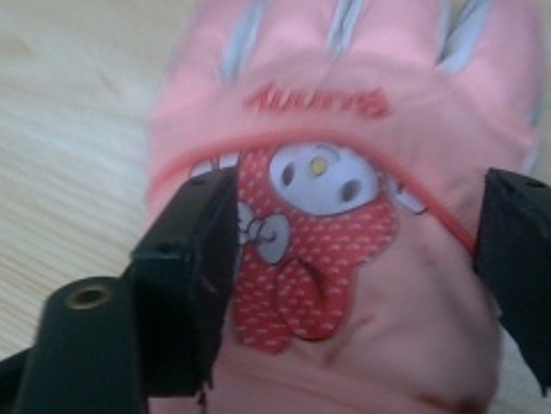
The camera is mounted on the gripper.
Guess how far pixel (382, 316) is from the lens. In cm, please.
8.8 centimetres
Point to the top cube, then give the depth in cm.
no top cube in this image
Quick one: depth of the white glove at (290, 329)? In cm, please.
not found
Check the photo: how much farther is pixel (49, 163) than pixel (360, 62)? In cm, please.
4.5 centimetres
